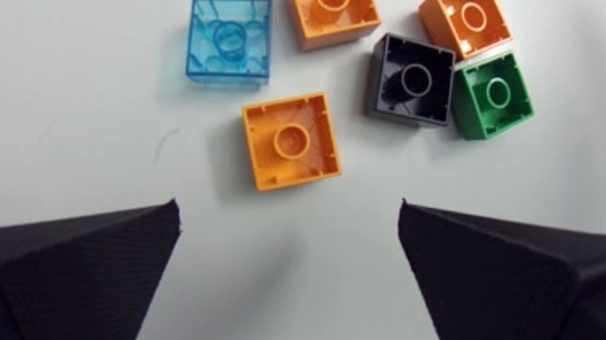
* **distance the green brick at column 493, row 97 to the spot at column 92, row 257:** 6.4in.
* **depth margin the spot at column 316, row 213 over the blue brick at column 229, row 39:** 1.1in.
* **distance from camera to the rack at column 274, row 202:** Can't see any rack.
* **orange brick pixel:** column 290, row 140
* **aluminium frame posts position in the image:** Can't see any aluminium frame posts.
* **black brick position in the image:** column 413, row 79
